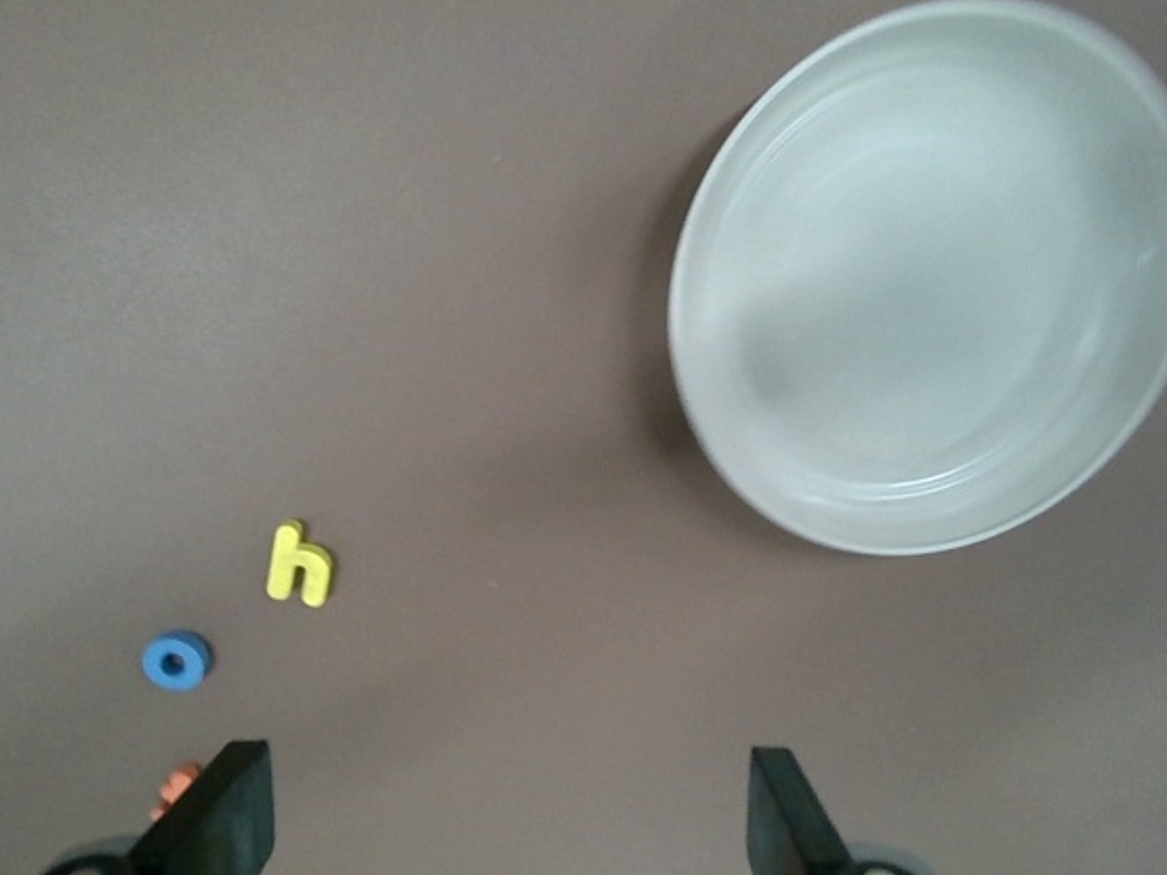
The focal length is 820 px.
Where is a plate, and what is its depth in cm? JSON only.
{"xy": [940, 263], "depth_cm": 31.2}
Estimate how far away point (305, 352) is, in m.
0.312
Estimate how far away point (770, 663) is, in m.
0.367
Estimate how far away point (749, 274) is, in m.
0.307
